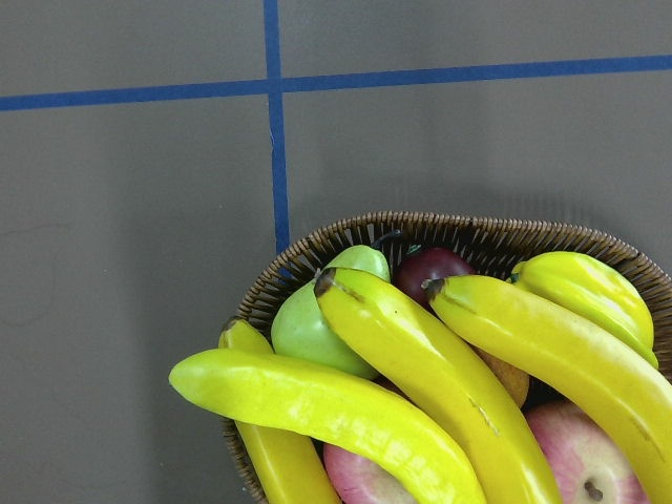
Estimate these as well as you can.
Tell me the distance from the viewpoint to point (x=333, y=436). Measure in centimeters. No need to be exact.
24 centimeters from the camera.
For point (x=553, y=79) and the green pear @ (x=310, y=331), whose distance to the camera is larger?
My answer is point (x=553, y=79).
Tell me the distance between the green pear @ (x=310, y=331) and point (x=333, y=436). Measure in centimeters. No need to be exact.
About 6 centimeters.
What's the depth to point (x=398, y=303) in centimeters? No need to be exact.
It's about 25 centimeters away.
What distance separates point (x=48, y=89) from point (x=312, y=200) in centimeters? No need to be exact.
Straight line: 21 centimeters.
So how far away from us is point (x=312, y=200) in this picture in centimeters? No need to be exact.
The camera is 35 centimeters from point (x=312, y=200).
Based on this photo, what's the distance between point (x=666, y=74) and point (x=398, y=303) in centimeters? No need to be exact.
It's about 27 centimeters.
